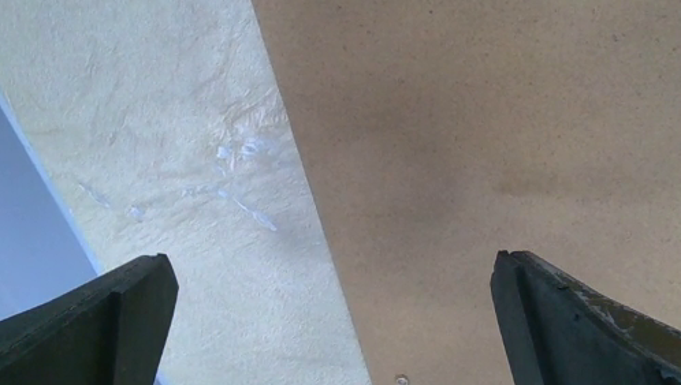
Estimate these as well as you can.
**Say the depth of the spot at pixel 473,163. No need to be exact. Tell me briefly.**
About 172 millimetres.

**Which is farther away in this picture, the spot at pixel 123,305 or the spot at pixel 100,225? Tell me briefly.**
The spot at pixel 100,225 sits farther back.

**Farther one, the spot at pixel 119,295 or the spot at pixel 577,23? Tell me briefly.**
I think the spot at pixel 577,23.

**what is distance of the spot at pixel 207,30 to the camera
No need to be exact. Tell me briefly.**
Depth: 176 millimetres.

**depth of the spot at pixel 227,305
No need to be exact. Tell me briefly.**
The depth is 223 millimetres.

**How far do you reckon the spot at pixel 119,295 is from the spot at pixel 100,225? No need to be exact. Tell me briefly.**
roughly 115 millimetres

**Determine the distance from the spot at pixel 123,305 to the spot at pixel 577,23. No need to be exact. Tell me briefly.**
Best guess: 127 millimetres.

